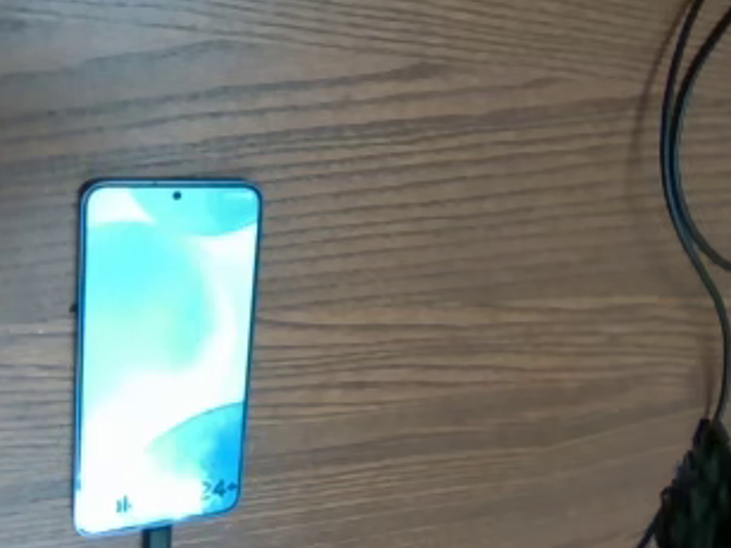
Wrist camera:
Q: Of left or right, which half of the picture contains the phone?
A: left
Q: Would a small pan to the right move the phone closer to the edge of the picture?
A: yes
